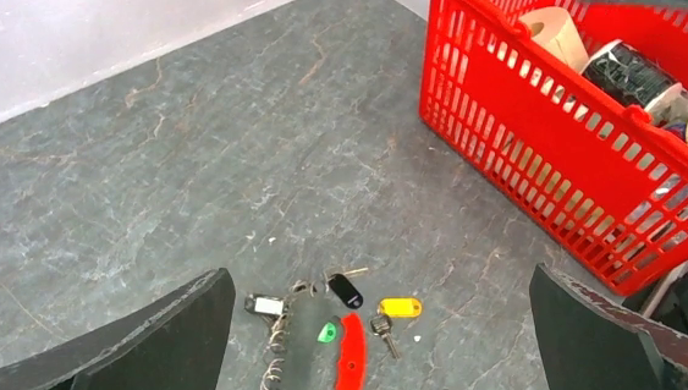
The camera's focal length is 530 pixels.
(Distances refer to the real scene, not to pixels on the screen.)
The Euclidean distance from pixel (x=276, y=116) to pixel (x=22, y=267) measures 35.3 centimetres.
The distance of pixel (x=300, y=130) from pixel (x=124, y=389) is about 66.7 centimetres.
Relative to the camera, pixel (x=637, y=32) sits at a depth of 72.1 centimetres.
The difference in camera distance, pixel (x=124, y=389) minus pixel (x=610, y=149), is -43.2 centimetres.
